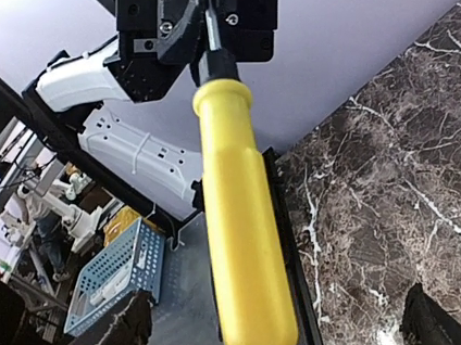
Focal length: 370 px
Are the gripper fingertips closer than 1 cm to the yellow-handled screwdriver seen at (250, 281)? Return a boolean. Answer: false
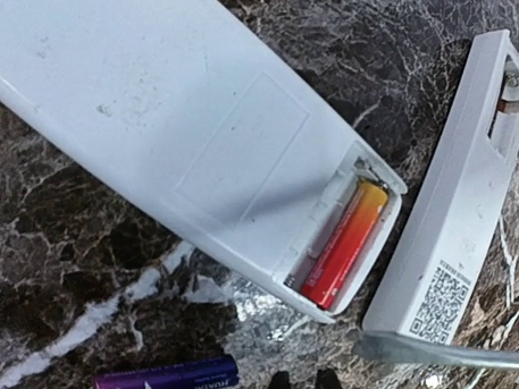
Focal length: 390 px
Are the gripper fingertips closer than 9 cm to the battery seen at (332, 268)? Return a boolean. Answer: true
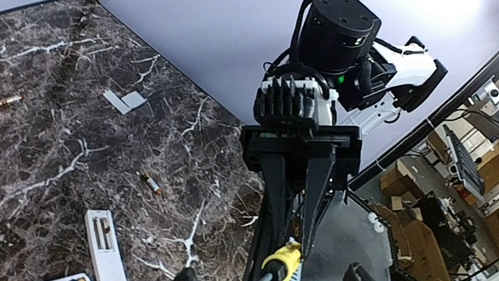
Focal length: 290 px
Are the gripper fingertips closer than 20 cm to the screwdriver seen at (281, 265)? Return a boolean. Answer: true
